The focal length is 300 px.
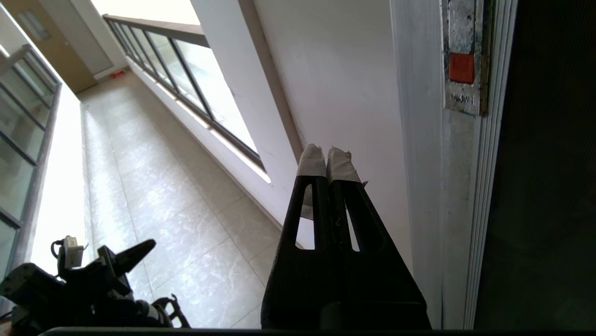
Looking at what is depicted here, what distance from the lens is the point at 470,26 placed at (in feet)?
0.470

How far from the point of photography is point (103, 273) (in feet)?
1.747

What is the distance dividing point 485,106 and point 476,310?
0.228 metres

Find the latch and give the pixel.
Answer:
[462,68]

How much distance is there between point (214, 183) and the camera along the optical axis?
2.578 metres

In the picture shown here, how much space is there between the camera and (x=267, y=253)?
6.158ft

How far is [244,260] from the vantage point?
74.80 inches

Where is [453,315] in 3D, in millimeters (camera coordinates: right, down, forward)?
(163, 157, 320)

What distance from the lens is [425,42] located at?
16.5 cm

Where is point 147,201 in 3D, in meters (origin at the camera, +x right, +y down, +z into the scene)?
(-1.362, 0.299, 2.664)

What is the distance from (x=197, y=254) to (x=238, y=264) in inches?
13.80

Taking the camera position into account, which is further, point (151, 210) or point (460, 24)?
point (151, 210)

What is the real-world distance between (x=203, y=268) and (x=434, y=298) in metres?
1.864

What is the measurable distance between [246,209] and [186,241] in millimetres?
480

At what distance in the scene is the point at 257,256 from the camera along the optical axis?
1.889m

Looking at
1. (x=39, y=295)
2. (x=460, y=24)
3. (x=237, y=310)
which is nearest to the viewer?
(x=460, y=24)

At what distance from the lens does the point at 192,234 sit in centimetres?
220.7

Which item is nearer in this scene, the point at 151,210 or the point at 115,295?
the point at 115,295
